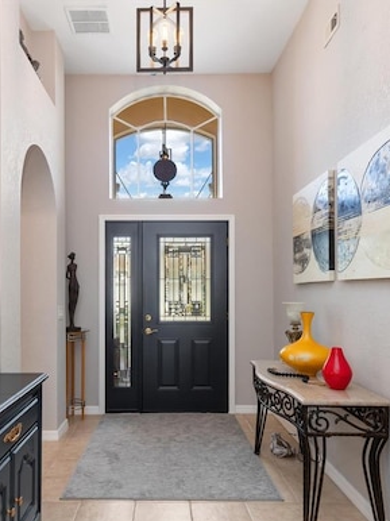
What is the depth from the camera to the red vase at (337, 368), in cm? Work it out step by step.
Opposite edges: (337, 346), (337, 390)
Physical size parallel to the image plane ~ 25.8 cm
Apparent size = 390 - 346 = 44 px
Focal length ~ 430 px
Depth = focal length * physical size / apparent size = 430 * 25.8 / 44 = 252.1 cm
